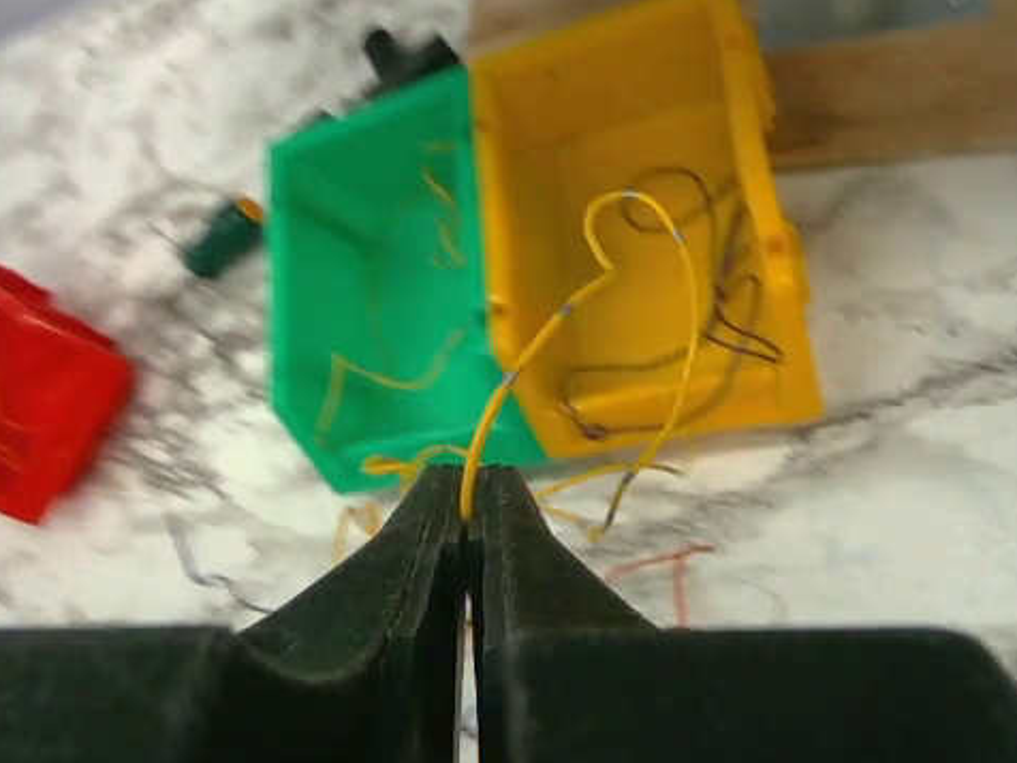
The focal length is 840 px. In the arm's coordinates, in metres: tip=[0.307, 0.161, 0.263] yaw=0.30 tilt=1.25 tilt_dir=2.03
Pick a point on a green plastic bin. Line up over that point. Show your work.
Green plastic bin: at (377, 253)
Going straight down, the gripper lands at: (743, 594)
Offset right in the image ~ -0.185 m
Offset up in the image ~ 0.197 m
Image right, in the arm's axes = (cos(yaw), sin(yaw)) = (cos(0.30), sin(0.30)) = (0.955, 0.296)
Image up, in the arm's axes = (-sin(yaw), cos(yaw)) = (-0.296, 0.955)
Move = offset right * image right + offset up * image up = -0.185 * (0.955, 0.296) + 0.197 * (-0.296, 0.955) = (-0.235, 0.133) m
New position = tip + move = (0.307, 0.161) + (-0.235, 0.133) = (0.072, 0.294) m
Length of the move = sqrt((-0.235)**2 + 0.133**2) = 0.270 m
Lined up already (within 0.02 m)? 0.270 >= 0.02, so no
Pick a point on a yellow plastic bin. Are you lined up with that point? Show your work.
Yellow plastic bin: at (646, 99)
Going straight down, the gripper lands at: (743, 594)
Offset right in the image ~ -0.015 m
Offset up in the image ~ 0.230 m
Image right, in the arm's axes = (cos(yaw), sin(yaw)) = (cos(0.30), sin(0.30)) = (0.955, 0.296)
Image up, in the arm's axes = (-sin(yaw), cos(yaw)) = (-0.296, 0.955)
Move = offset right * image right + offset up * image up = -0.015 * (0.955, 0.296) + 0.230 * (-0.296, 0.955) = (-0.082, 0.215) m
New position = tip + move = (0.307, 0.161) + (-0.082, 0.215) = (0.225, 0.376) m
Length of the move = sqrt((-0.082)**2 + 0.215**2) = 0.230 m
Lined up (within 0.02 m)? 0.230 >= 0.02, so no
